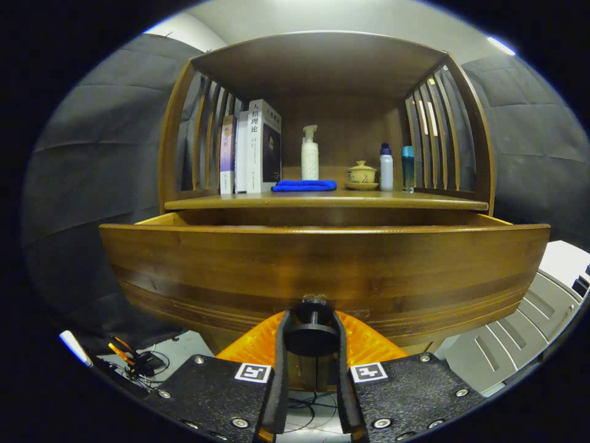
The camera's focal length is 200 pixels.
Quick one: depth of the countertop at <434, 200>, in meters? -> 0.229 m.
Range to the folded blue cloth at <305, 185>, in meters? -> 0.453 m.
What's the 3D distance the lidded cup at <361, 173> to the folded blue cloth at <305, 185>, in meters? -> 0.140 m.
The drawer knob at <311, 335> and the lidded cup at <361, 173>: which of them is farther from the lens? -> The lidded cup.
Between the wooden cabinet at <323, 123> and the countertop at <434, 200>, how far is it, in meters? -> 0.465 m.
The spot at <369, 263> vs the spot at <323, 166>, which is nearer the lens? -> The spot at <369, 263>.
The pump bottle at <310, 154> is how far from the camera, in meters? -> 0.485 m.
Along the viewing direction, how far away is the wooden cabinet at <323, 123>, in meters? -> 0.554 m.
